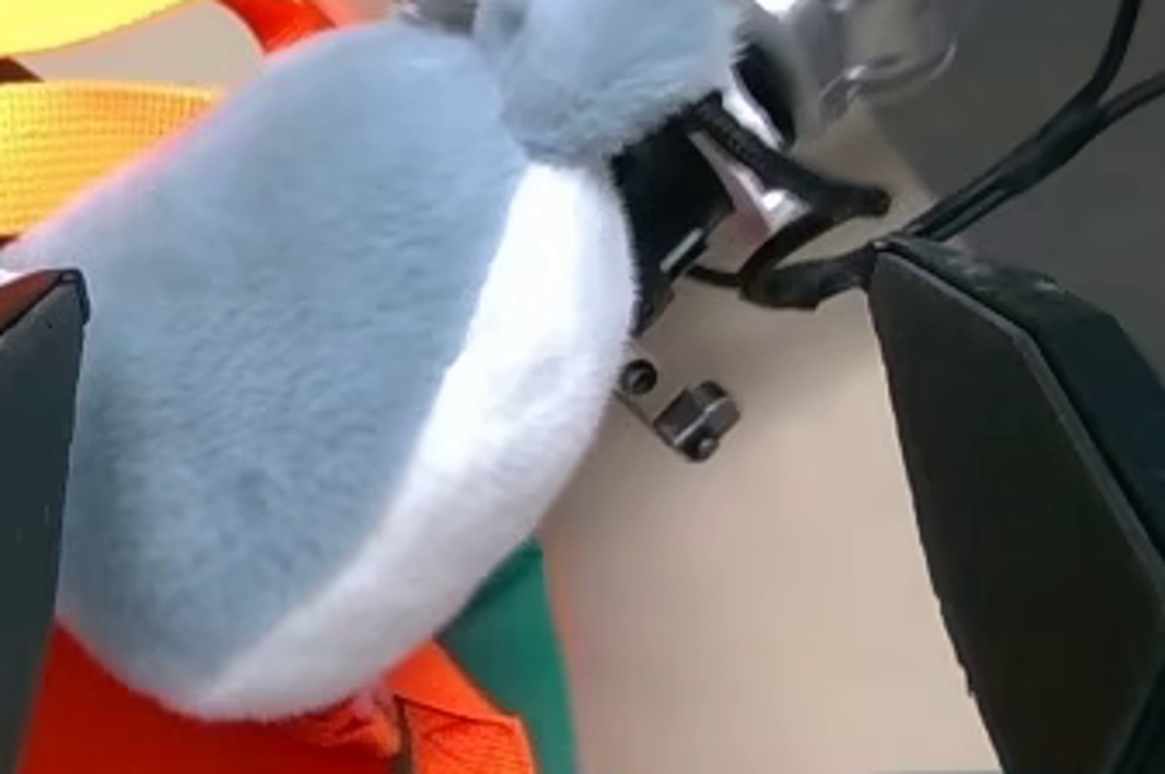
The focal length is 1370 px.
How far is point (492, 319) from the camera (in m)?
0.139
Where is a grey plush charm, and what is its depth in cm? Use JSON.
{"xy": [312, 388], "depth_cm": 14.3}
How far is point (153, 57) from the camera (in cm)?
53.9
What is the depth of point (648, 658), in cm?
33.7
